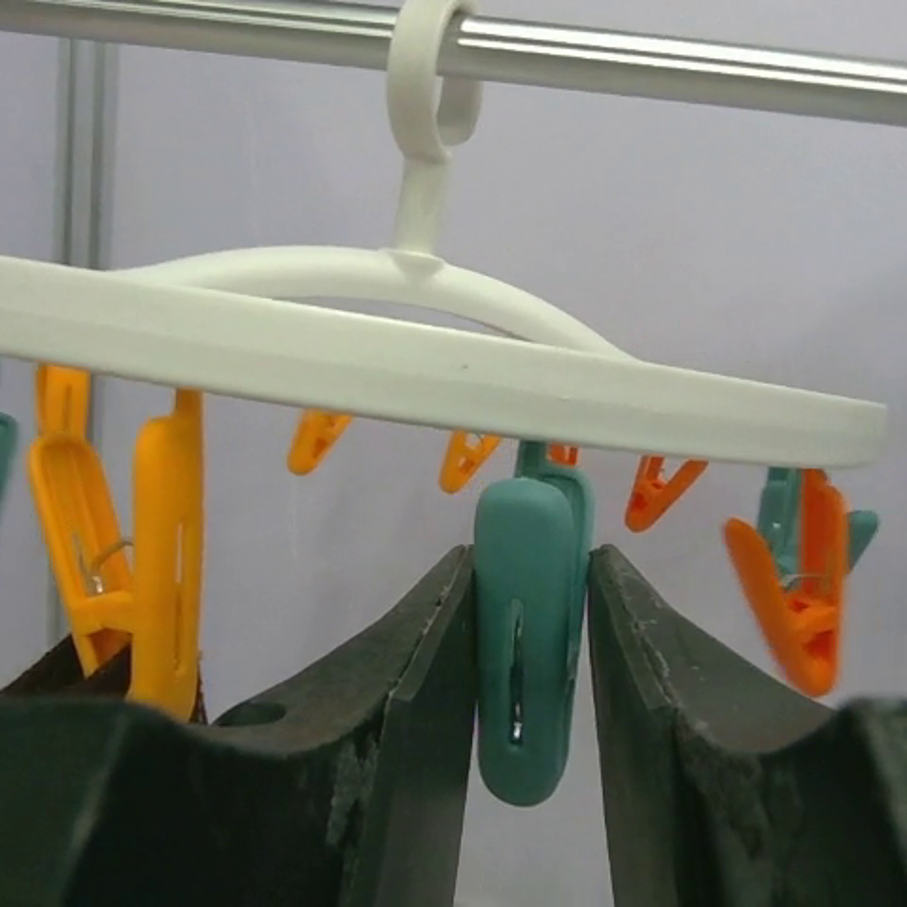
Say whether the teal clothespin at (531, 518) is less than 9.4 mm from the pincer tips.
No
